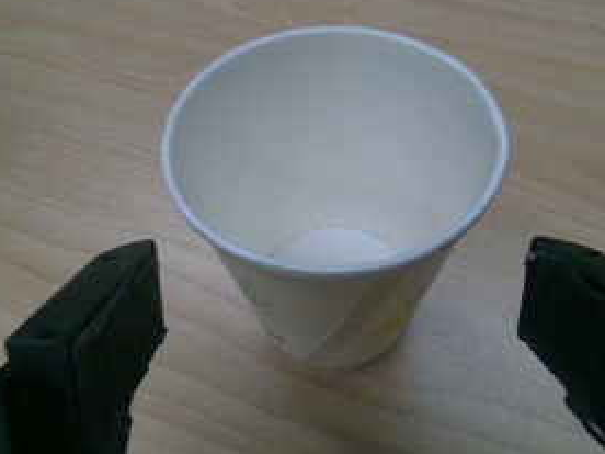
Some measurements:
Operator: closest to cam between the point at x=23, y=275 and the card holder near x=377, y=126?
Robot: No card holder in view
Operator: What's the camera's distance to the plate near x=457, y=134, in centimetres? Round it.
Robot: No plate visible
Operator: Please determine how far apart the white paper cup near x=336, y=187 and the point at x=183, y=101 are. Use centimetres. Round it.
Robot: 6
